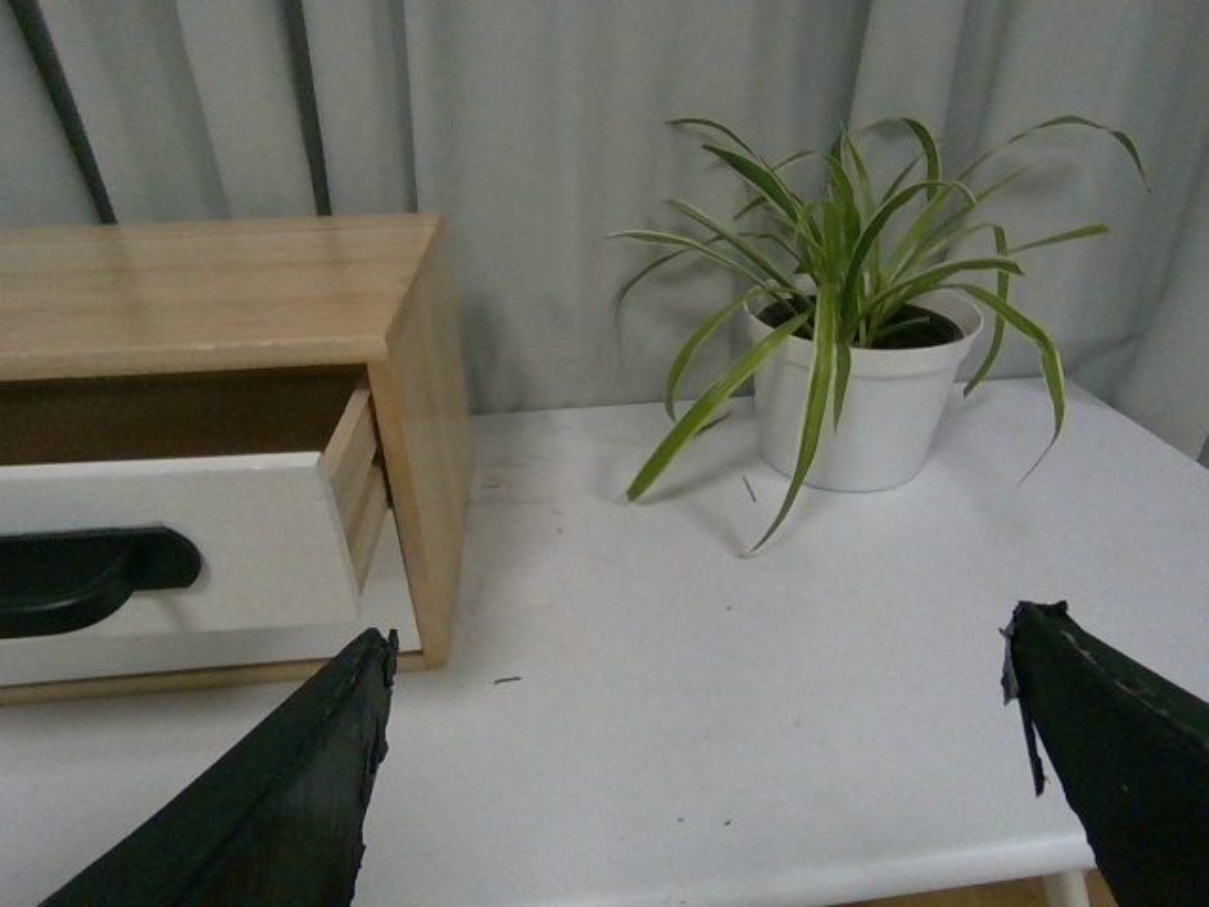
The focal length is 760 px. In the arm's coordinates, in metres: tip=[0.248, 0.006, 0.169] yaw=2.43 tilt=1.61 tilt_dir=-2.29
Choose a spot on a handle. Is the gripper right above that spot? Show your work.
Handle: pixel (65, 581)
Going straight down, the gripper lands: below the image
Error right in the image ≈ -0.198 m
Error up in the image ≈ 0.134 m
Image right, in the arm's axes = (cos(yaw), sin(yaw)) = (cos(2.43), sin(2.43)) = (-0.757, 0.653)
Image up, in the arm's axes = (-sin(yaw), cos(yaw)) = (-0.653, -0.757)
Move = error right * image right + error up * image up = -0.198 * (-0.757, 0.653) + 0.134 * (-0.653, -0.757) = (0.062, -0.231) m
New position = tip + move = (0.248, 0.006) + (0.062, -0.231) = (0.310, -0.225) m
Distance to move = sqrt(0.062^2 + (-0.231)^2) = 0.239 m
Lined up (within 0.02 m)? 0.239 >= 0.02, so no
